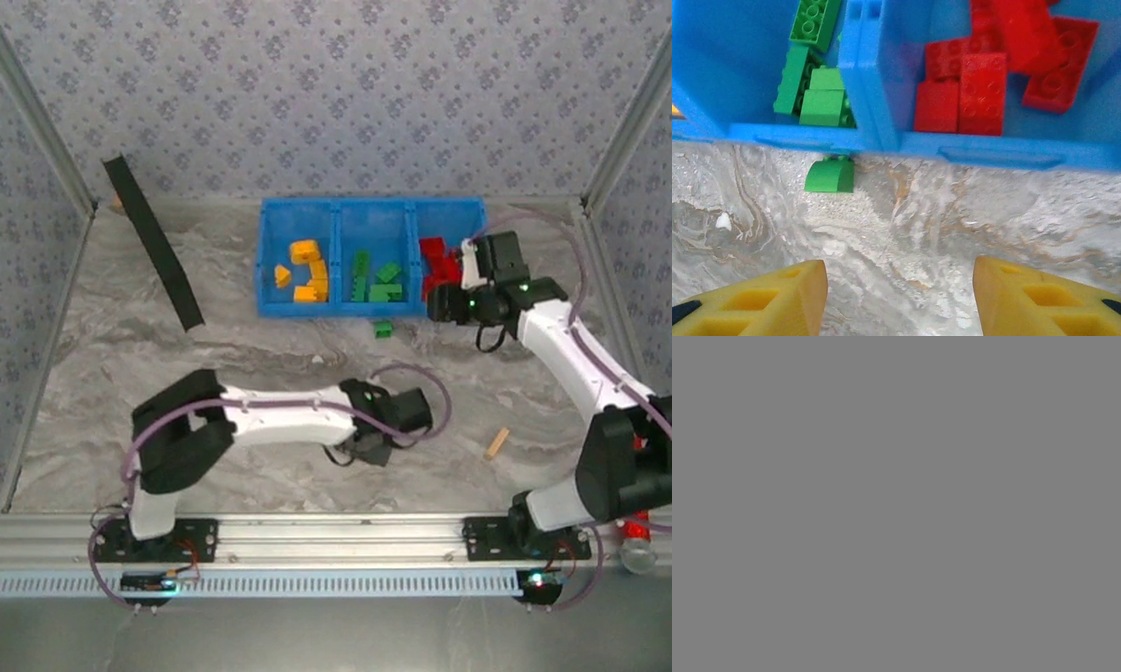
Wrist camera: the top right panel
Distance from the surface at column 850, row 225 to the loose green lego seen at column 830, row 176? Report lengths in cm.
My estimate is 5.2 cm.
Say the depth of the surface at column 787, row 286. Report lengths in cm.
7.1 cm from the camera.
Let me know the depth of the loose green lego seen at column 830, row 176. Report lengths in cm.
It's 23.1 cm away.
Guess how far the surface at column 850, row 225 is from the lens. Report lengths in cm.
About 25.1 cm from the camera.
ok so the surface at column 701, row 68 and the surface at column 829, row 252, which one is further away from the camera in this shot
My answer is the surface at column 829, row 252.
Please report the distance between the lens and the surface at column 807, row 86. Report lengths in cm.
Maybe 25.6 cm.
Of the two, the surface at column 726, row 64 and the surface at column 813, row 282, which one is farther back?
Looks like the surface at column 726, row 64.
